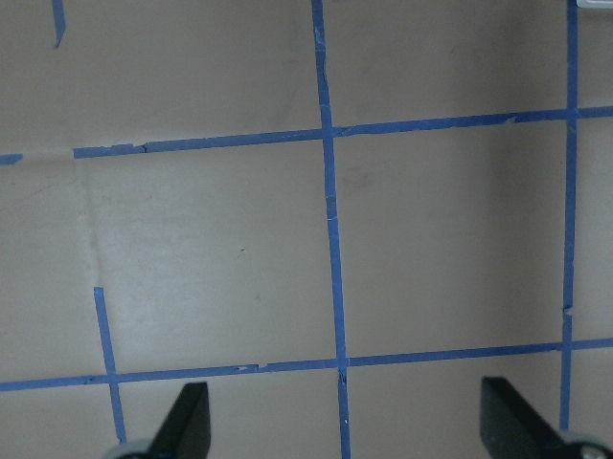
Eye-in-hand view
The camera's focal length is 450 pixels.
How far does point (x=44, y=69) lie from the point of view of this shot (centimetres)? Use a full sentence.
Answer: The depth of point (x=44, y=69) is 42.6 centimetres.
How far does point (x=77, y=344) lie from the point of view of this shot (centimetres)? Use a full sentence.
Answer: The depth of point (x=77, y=344) is 47.4 centimetres.
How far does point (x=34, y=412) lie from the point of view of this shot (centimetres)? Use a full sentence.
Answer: The depth of point (x=34, y=412) is 48.8 centimetres.
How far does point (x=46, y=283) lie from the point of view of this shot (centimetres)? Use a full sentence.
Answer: The depth of point (x=46, y=283) is 46.2 centimetres.
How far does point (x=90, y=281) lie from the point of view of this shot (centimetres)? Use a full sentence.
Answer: The depth of point (x=90, y=281) is 46.2 centimetres.
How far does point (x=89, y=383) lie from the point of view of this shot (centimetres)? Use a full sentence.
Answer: The depth of point (x=89, y=383) is 48.2 centimetres.
